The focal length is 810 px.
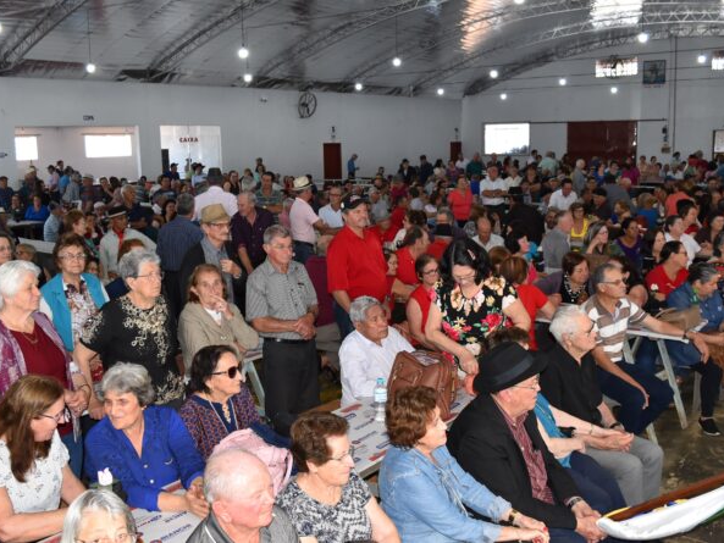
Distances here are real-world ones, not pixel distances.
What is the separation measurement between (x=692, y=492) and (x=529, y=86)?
25725 mm

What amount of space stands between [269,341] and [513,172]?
41.7 feet

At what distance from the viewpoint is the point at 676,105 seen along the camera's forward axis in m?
24.7

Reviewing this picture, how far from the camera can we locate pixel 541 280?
6.62m

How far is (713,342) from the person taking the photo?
229 inches

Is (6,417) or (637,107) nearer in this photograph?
(6,417)

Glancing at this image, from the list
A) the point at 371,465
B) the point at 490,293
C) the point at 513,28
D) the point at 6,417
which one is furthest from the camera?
the point at 513,28

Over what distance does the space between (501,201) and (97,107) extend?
9.17m

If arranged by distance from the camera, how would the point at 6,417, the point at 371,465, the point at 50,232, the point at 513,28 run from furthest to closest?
the point at 513,28, the point at 50,232, the point at 371,465, the point at 6,417

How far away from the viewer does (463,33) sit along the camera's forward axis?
831 inches

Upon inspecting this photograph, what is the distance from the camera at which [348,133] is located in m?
24.3

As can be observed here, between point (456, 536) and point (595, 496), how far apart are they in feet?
3.46

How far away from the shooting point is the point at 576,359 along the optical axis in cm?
436

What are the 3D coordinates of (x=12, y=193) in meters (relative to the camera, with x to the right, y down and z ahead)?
(-6.01, -1.34, 13.82)

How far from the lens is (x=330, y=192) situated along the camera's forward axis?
32.3ft

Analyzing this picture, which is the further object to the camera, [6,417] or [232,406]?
[232,406]

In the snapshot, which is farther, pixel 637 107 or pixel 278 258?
pixel 637 107

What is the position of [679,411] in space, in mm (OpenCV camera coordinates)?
(2284, 1010, 5809)

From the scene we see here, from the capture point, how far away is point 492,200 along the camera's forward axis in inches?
556

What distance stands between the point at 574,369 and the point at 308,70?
689 inches

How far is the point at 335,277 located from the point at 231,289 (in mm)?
943

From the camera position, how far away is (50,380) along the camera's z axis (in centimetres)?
303

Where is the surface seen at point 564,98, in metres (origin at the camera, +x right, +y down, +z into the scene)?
(6.68, -5.71, 26.58)
